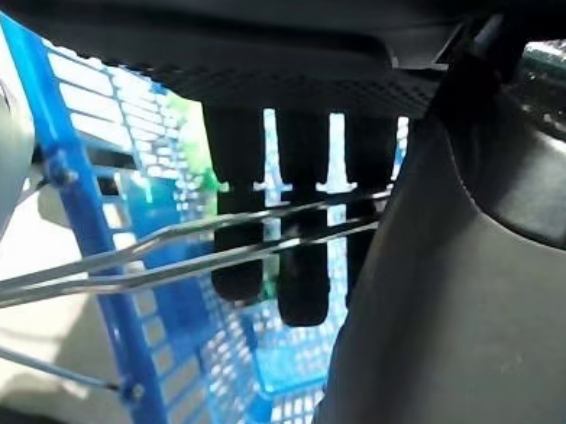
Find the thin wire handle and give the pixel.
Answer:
(168, 271)

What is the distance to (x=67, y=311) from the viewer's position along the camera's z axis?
594 millimetres

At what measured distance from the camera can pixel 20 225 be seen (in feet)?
1.94

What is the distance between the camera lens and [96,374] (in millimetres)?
599

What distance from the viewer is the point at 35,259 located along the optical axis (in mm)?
592

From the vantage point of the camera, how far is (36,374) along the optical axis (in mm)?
585

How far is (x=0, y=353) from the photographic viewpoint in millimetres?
580
